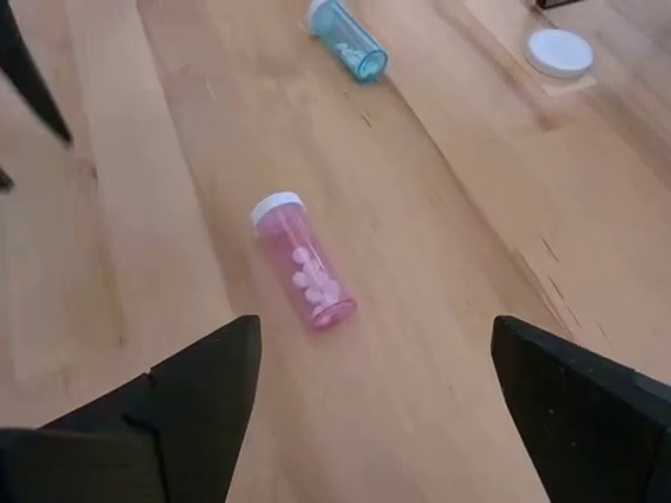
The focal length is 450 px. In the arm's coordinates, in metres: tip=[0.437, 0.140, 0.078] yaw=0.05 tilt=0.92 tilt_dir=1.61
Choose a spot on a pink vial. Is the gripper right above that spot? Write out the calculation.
Pink vial: at (322, 299)
Where the gripper would land: (361, 415)
Gap right in the image ≈ -0.018 m
Gap up in the image ≈ 0.048 m
Image right, in the arm's axes = (cos(yaw), sin(yaw)) = (cos(0.05), sin(0.05)) = (0.999, 0.050)
Image up, in the arm's axes = (-sin(yaw), cos(yaw)) = (-0.050, 0.999)
Move = gap right × image right + gap up × image up = -0.018 × (0.999, 0.050) + 0.048 × (-0.050, 0.999) = (-0.020, 0.047) m
New position = tip + move = (0.437, 0.140) + (-0.020, 0.047) = (0.417, 0.187) m
Length of the move = √((-0.020)² + 0.047²) = 0.051 m
Lined up (within 0.02 m)? 0.051 ≥ 0.02, so no
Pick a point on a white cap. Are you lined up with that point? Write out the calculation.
White cap: at (561, 53)
Where the gripper would land: (361, 415)
Gap right in the image ≈ 0.143 m
Gap up in the image ≈ 0.239 m
Image right, in the arm's axes = (cos(yaw), sin(yaw)) = (cos(0.05), sin(0.05)) = (0.999, 0.050)
Image up, in the arm's axes = (-sin(yaw), cos(yaw)) = (-0.050, 0.999)
Move = gap right × image right + gap up × image up = 0.143 × (0.999, 0.050) + 0.239 × (-0.050, 0.999) = (0.131, 0.246) m
New position = tip + move = (0.437, 0.140) + (0.131, 0.246) = (0.568, 0.386) m
Length of the move = √(0.131² + 0.246²) = 0.279 m
Lined up (within 0.02 m)? 0.279 ≥ 0.02, so no
